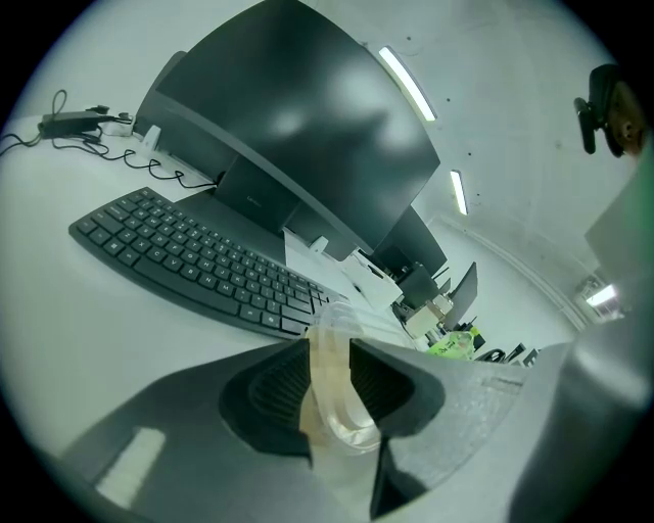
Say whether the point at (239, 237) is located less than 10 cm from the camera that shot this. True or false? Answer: false
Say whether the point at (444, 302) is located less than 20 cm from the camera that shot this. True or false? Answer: false
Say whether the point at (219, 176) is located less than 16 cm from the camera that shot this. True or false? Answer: false
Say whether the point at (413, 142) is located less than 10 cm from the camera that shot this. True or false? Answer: false
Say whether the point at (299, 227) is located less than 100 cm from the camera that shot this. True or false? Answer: true
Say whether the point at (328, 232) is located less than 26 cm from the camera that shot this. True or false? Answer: false
